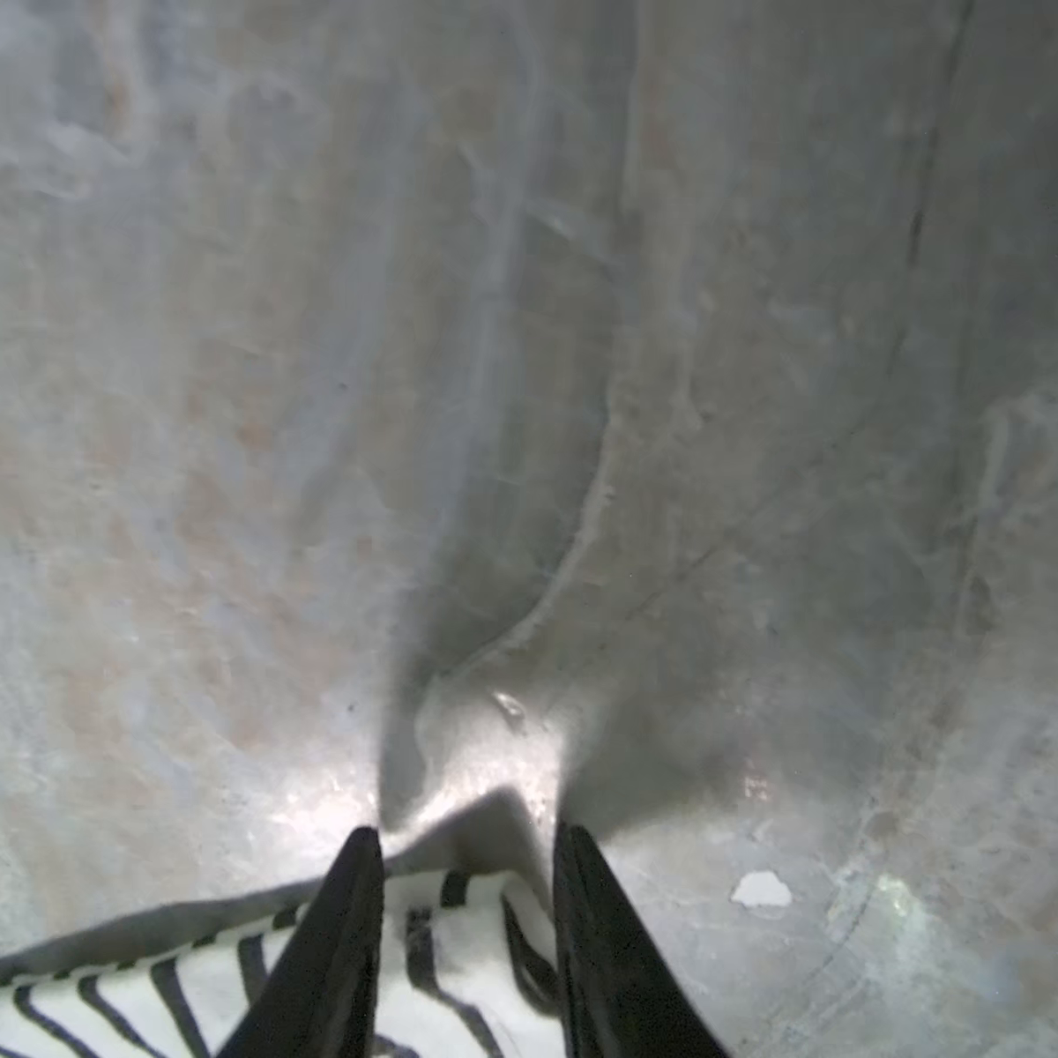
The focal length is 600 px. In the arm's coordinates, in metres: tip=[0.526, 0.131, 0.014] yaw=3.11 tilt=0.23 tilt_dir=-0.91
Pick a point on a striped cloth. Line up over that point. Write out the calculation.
Striped cloth: pixel (468, 989)
Where the gripper would land: (461, 832)
Error right in the image ≈ 0.003 m
Error up in the image ≈ -0.018 m
Image right, in the arm's axes = (cos(yaw), sin(yaw)) = (cos(3.11), sin(3.11)) = (-1.000, 0.032)
Image up, in the arm's axes = (-sin(yaw), cos(yaw)) = (-0.032, -1.000)
Move = error right × image right + error up × image up = 0.003 × (-1.000, 0.032) + (-0.018) × (-0.032, -1.000) = (-0.002, 0.018) m
Goal = tip + move = (0.526, 0.131) + (-0.002, 0.018) = (0.524, 0.149) m
Length of the move = √((-0.002)² + 0.018²) = 0.018 m
Lined up before moving (within 0.02 m)? 0.018 < 0.02, so yes
